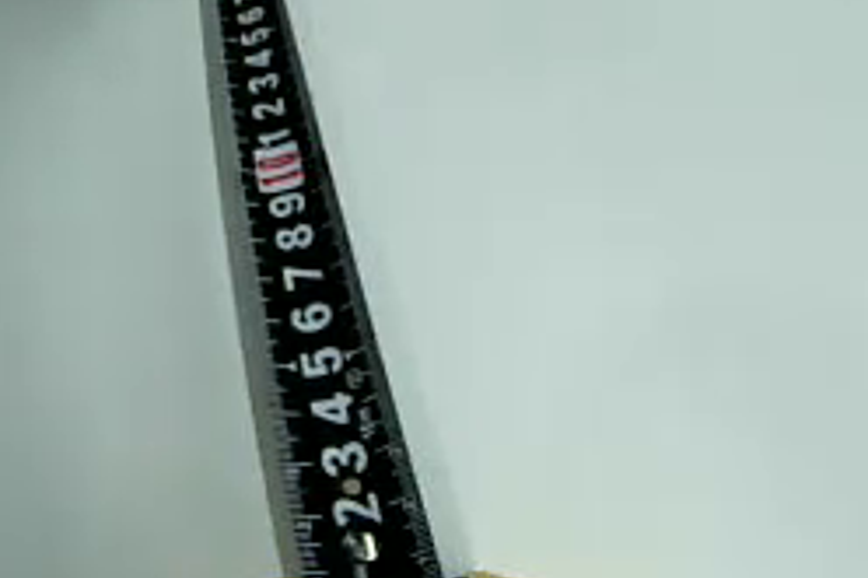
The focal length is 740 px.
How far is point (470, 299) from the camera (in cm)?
16.3
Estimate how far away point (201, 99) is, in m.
0.204
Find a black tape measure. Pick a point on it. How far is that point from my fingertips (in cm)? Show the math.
Where the fingertips would meet: at (405, 554), depth ~ 12.5 cm
Black tape measure: at (365, 551), depth ~ 11.7 cm
Ahead = object depth - fingertip depth = 11.7 - 12.5 = -0.8 cm
Right of the fingertips ~ -0.7 cm
Down from the fingertips ~ -0.5 cm
Straight-line distance = sqrt(ahead**2 + right**2 + down**2) = sqrt((-0.8)**2 + (-0.7)**2 + (-0.5)**2) = 1.2 cm
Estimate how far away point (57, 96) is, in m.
0.210
